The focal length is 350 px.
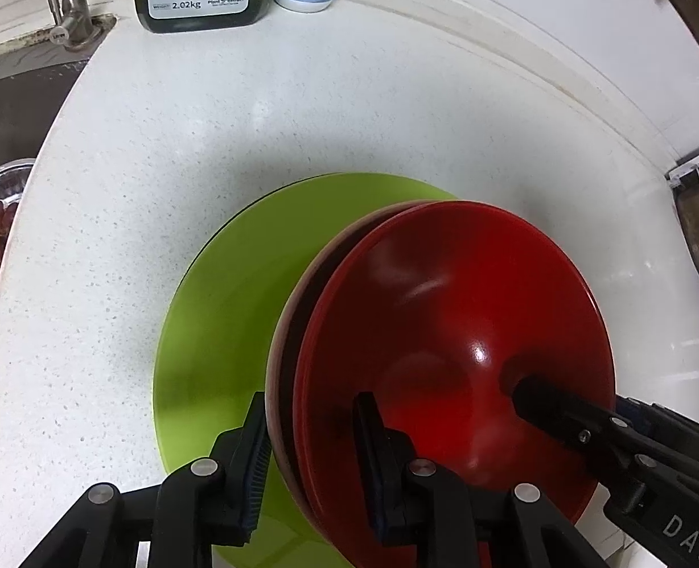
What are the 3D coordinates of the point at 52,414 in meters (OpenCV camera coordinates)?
(-0.143, 0.061, 0.115)

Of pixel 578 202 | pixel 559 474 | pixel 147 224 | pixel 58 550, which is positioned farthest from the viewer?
pixel 578 202

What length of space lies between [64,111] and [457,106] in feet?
0.99

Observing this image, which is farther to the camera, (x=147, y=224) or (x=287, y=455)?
(x=147, y=224)

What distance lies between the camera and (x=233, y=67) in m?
0.20

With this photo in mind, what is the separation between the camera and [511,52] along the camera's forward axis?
324mm

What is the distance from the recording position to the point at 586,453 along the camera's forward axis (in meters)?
0.09

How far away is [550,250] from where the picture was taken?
0.11 meters

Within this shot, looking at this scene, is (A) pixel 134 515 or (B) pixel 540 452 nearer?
(A) pixel 134 515

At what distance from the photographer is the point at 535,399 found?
0.11 metres

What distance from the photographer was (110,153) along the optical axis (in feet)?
0.53

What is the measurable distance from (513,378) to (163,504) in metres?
0.14

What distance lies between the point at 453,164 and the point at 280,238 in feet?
0.49

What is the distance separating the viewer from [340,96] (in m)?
0.22

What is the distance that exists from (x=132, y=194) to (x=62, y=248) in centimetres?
4.9

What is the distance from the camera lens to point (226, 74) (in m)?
0.20

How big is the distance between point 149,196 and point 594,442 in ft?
0.74

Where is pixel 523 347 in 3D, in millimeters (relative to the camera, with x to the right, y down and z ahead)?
(75, 25, 134)

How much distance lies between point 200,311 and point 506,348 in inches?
5.08

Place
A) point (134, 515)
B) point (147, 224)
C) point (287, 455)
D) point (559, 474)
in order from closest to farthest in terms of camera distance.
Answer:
point (134, 515) → point (287, 455) → point (559, 474) → point (147, 224)

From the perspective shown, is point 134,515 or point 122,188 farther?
point 122,188

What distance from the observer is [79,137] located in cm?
15.7

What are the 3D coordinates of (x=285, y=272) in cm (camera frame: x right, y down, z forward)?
(-2.8, -0.5, 15.1)
